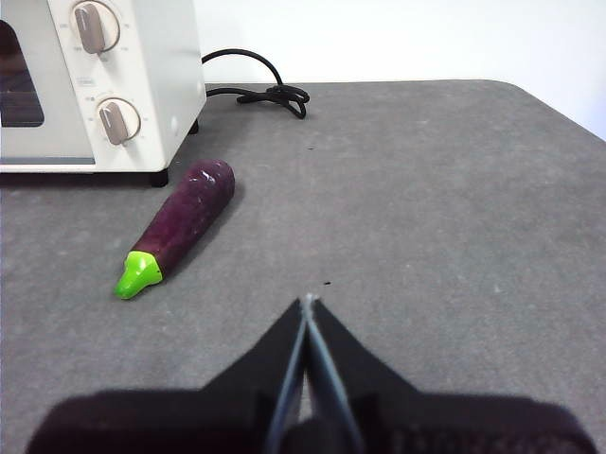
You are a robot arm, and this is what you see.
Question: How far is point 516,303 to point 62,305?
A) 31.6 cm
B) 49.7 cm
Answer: A)

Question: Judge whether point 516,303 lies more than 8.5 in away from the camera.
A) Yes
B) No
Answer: A)

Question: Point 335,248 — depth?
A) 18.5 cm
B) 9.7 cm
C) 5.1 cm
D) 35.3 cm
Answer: D)

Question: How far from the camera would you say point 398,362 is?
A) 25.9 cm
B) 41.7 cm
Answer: A)

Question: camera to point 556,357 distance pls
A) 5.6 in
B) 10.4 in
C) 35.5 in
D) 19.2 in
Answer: B)

